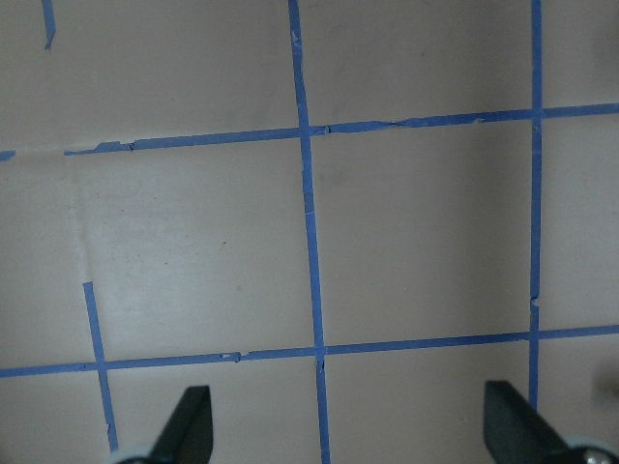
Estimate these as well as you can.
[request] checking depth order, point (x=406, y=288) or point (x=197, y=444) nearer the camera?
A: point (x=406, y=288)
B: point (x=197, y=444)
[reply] B
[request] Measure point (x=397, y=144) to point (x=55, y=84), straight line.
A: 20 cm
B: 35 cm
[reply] B
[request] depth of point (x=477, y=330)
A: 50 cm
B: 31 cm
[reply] A
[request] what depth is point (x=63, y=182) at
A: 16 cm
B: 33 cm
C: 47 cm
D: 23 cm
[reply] C
